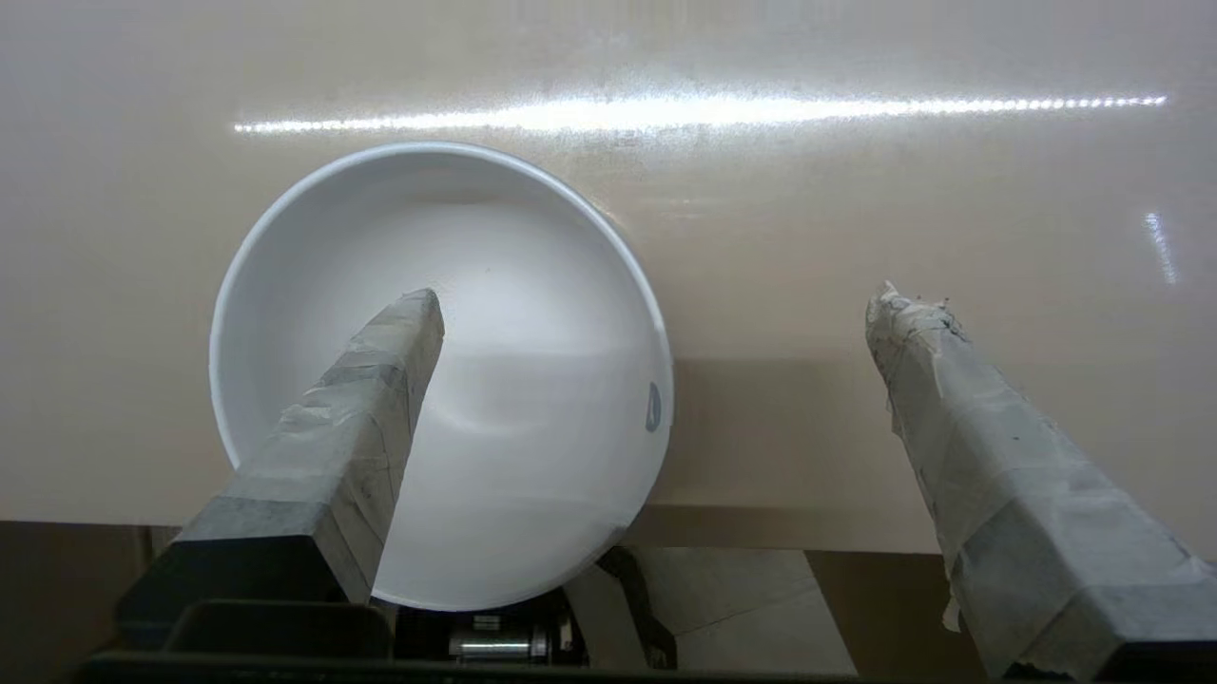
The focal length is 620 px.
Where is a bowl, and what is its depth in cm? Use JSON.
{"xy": [441, 217], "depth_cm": 17.2}
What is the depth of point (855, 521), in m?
0.20
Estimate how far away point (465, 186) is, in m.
0.16
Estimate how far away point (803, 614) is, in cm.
119.5
